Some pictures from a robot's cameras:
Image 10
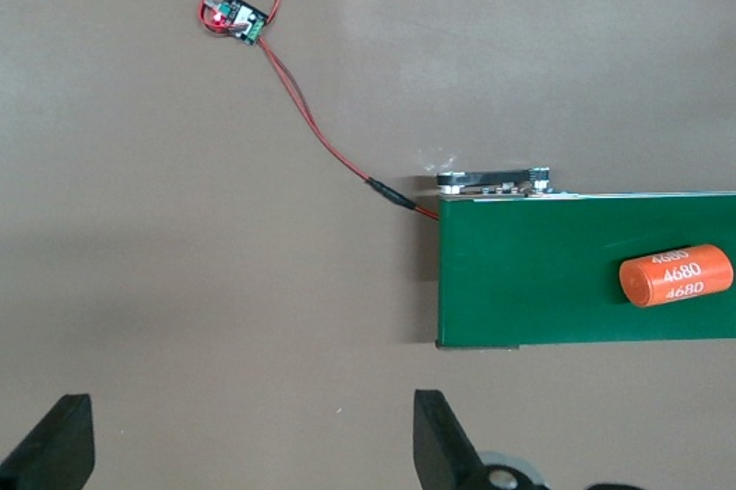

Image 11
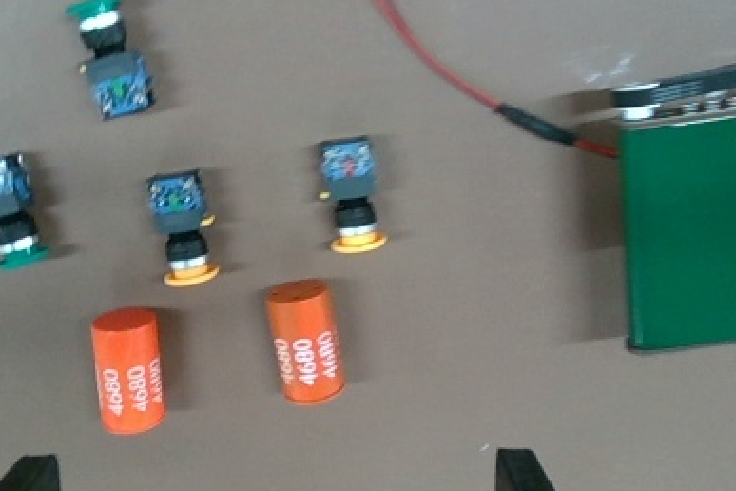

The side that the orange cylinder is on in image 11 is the left.
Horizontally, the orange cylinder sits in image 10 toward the right.
